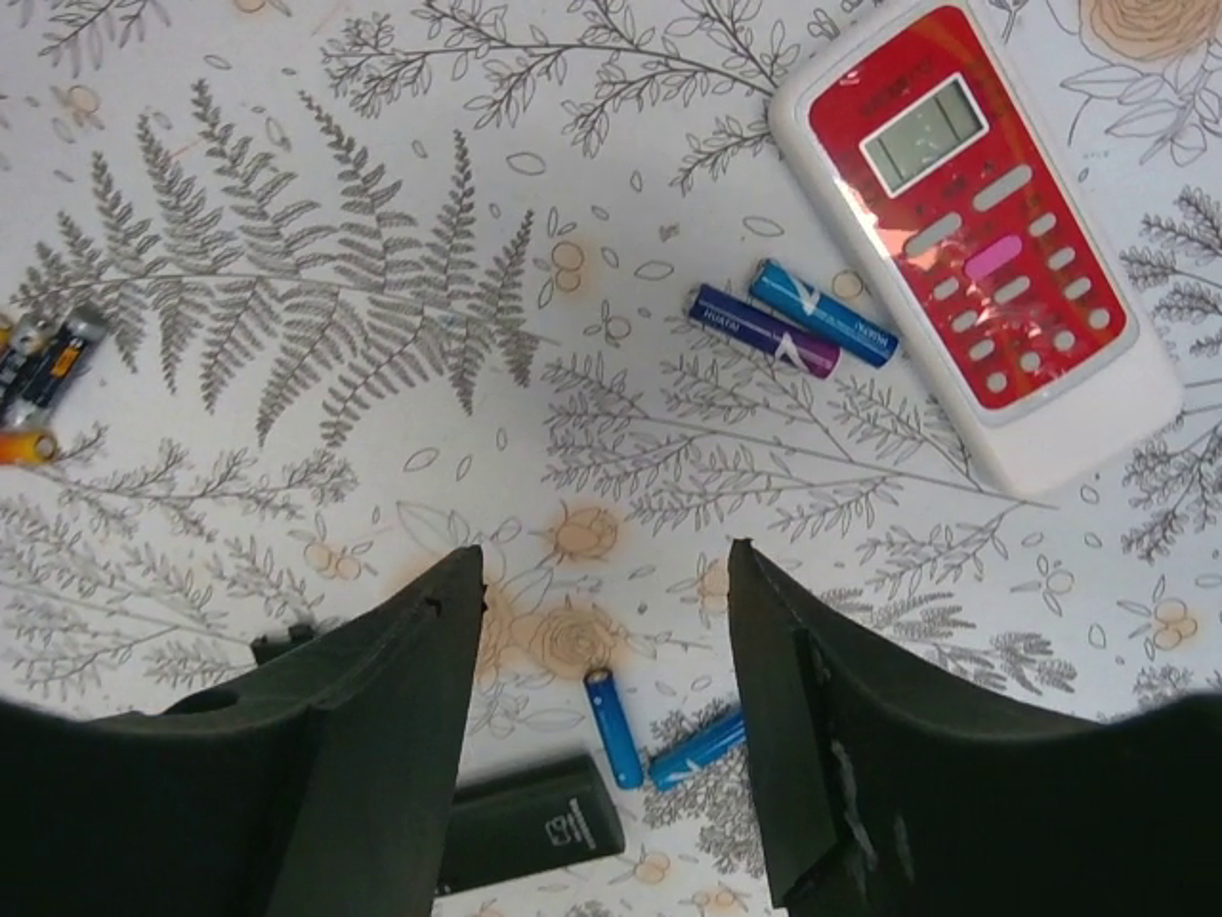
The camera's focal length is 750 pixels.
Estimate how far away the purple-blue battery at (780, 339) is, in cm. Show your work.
Actual size ≈ 4.3 cm
Opposite edges: (695, 299), (835, 366)
Size in the image = sqrt((835 - 695)^2 + (366 - 299)^2) = 155 px
Distance from the camera = focal length * actual size / size in the image = 750 * 4.3 / 155 = 20.8 cm
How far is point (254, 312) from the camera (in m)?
0.22
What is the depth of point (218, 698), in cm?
7.6
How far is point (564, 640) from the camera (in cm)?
24.7
